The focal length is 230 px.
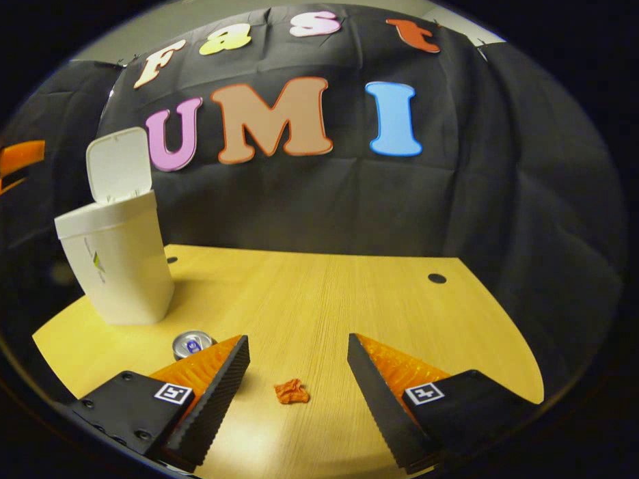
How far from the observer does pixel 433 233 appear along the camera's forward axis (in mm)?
674

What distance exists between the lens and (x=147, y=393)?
47mm

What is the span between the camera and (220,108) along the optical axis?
579 millimetres

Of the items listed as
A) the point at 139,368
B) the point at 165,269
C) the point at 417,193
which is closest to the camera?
the point at 139,368

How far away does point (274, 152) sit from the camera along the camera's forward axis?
63.1cm

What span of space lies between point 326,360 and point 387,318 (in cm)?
16.3

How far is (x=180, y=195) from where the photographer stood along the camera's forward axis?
70.9 cm

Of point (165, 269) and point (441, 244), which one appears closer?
point (165, 269)

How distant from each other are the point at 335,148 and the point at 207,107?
473 millimetres

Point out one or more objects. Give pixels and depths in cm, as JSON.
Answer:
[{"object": "small orange crumpled paper", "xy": [292, 391], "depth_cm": 23.5}, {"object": "table", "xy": [309, 300], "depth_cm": 46.7}, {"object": "bin", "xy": [116, 263], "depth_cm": 26.8}, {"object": "pop can", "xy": [193, 344], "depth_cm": 19.4}]

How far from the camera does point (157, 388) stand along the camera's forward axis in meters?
0.053

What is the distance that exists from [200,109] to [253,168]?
1.121 feet

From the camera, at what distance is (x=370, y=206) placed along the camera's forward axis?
0.670 metres

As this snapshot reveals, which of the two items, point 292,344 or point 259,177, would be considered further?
point 259,177

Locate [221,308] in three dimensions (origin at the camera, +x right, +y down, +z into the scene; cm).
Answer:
(-20.3, 16.2, 42.0)

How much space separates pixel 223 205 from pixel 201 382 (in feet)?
2.381

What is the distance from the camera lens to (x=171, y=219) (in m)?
0.750

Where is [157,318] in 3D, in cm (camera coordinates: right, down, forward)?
(-32.9, 17.6, 34.5)
